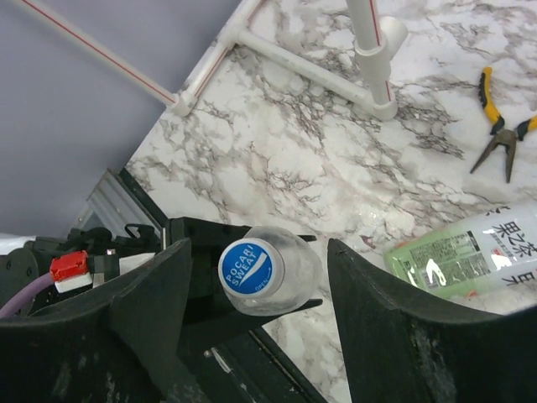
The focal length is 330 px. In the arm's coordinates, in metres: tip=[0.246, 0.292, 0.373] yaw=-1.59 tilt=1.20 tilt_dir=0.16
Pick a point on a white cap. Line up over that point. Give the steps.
White cap: pixel (250, 264)
Going straight down, the gripper lands at: (267, 250)
Offset right in the image ≈ -0.009 m
Offset up in the image ≈ -0.007 m
Image right, in the arm's axes = (cos(yaw), sin(yaw)) = (cos(-1.59), sin(-1.59)) = (-0.019, -1.000)
Image up, in the arm's axes = (-sin(yaw), cos(yaw)) = (1.000, -0.019)
Move = offset right × image right + offset up × image up = -0.009 × (-0.019, -1.000) + (-0.007) × (1.000, -0.019) = (-0.007, 0.009) m
Target = tip + move = (0.246, 0.292) + (-0.007, 0.009) = (0.239, 0.301) m
Distance to move = √((-0.007)² + 0.009²) = 0.011 m
Lined up before moving (within 0.02 m)? 0.011 < 0.02, so yes
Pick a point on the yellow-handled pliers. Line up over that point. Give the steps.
Yellow-handled pliers: pixel (506, 138)
Going straight down, the gripper lands at: (267, 250)
Offset right in the image ≈ 0.182 m
Offset up in the image ≈ 0.174 m
Image right, in the arm's axes = (cos(yaw), sin(yaw)) = (cos(-1.59), sin(-1.59)) = (-0.019, -1.000)
Image up, in the arm's axes = (-sin(yaw), cos(yaw)) = (1.000, -0.019)
Move = offset right × image right + offset up × image up = 0.182 × (-0.019, -1.000) + 0.174 × (1.000, -0.019) = (0.171, -0.185) m
Target = tip + move = (0.246, 0.292) + (0.171, -0.185) = (0.417, 0.107) m
Distance to move = √(0.171² + (-0.185)²) = 0.252 m
Lined up before moving (within 0.02 m)? 0.252 ≥ 0.02, so no
